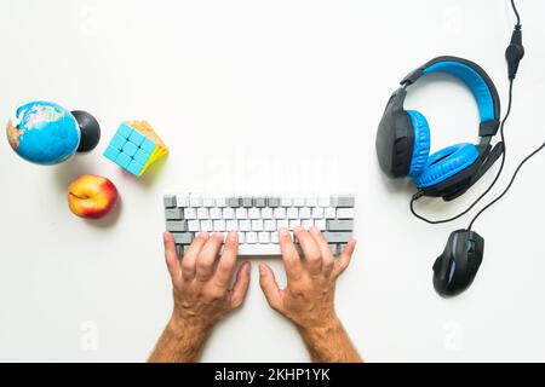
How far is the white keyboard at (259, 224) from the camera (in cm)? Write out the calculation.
Opposite edges: (165, 223), (354, 227)
True span parallel to the image plane ≈ 36.1 cm
Span in pixels = √((354 - 165)² + (227 - 223)²) = 189 px
Focal length ≈ 290 px
Distance = focal length × true span / span in pixels = 290 × 36.1 / 189 = 55.4 cm
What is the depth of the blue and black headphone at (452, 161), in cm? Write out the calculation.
Opposite edges: (444, 55), (444, 200)
True span parallel to the image plane ≈ 25.3 cm
Span in pixels = 200 - 55 = 145 px
Distance = focal length × true span / span in pixels = 290 × 25.3 / 145 = 50.6 cm
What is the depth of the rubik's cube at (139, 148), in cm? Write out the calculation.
Opposite edges: (120, 124), (166, 155)
True span parallel to the image plane ≈ 9.9 cm
Span in pixels = √((166 - 120)² + (155 - 124)²) = 55 px
Distance = focal length × true span / span in pixels = 290 × 9.9 / 55 = 52.2 cm
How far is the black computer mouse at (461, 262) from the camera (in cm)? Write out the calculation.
Opposite edges: (474, 231), (441, 296)
True span parallel to the image plane ≈ 14.2 cm
Span in pixels = √((474 - 441)² + (296 - 231)²) = 73 px
Distance = focal length × true span / span in pixels = 290 × 14.2 / 73 = 56.4 cm
